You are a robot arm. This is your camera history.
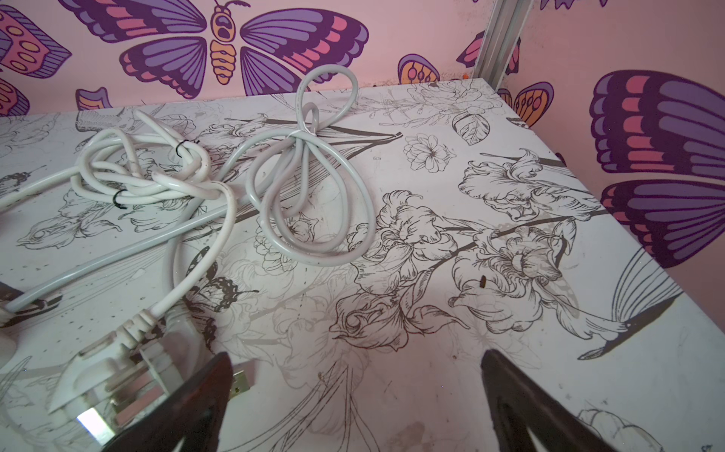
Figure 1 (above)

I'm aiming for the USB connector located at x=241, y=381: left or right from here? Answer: Left
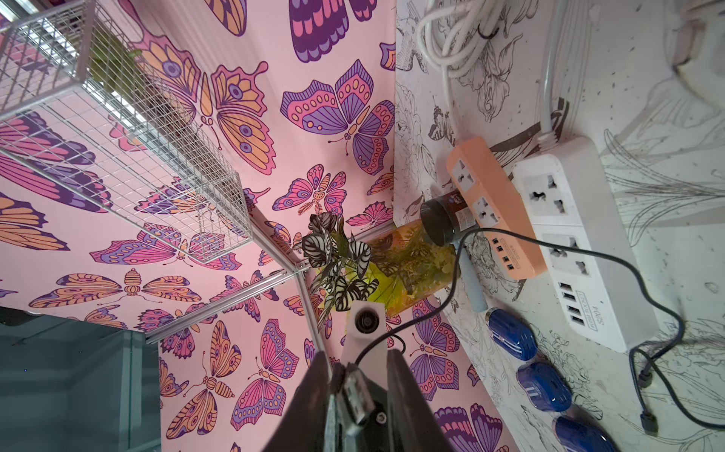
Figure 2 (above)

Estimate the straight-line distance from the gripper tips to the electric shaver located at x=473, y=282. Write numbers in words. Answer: Sixteen inches
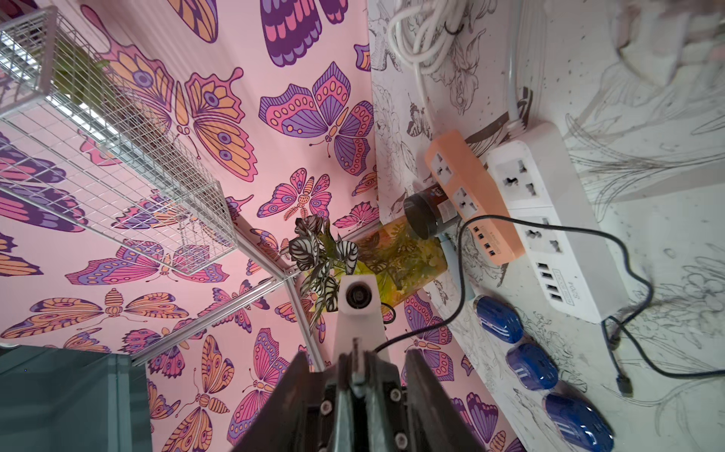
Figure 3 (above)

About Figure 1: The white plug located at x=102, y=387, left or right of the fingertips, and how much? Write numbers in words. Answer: Five inches to the left
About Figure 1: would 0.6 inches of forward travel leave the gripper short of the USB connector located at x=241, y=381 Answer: Yes
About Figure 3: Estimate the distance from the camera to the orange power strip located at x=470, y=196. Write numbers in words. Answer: Twelve inches
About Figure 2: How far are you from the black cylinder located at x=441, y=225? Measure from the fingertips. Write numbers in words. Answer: Twelve inches
